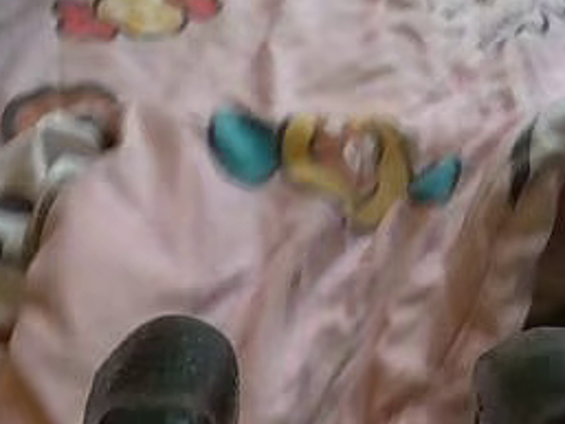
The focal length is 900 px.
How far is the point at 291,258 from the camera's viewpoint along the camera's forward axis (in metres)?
0.397

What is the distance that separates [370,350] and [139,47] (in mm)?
316

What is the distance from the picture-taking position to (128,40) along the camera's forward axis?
24.44 inches

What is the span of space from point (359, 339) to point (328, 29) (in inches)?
12.39

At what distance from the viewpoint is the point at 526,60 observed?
62.5 cm

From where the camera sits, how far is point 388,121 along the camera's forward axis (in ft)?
1.498

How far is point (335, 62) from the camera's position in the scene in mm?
611

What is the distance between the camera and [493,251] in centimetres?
38.4

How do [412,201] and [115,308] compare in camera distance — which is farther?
[412,201]

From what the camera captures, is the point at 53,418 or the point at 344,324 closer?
the point at 53,418

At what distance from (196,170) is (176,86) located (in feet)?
0.584

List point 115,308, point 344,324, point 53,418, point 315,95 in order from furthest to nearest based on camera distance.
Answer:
point 315,95 > point 344,324 > point 115,308 > point 53,418

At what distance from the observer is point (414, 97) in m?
0.583

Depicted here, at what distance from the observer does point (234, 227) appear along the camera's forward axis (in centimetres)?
40.2

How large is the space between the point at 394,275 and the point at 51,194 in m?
0.159

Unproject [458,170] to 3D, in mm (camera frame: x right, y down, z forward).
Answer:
(85, -20, 435)

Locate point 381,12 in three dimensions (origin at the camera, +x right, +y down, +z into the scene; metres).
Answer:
(0.073, -0.145, 0.671)

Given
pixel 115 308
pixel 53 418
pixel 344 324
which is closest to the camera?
pixel 53 418

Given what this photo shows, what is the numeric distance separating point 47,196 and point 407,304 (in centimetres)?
16.8

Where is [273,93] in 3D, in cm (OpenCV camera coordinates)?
(-0.5, -7.4, 57.3)

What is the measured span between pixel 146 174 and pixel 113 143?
3.4 cm

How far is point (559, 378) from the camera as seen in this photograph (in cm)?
8.3
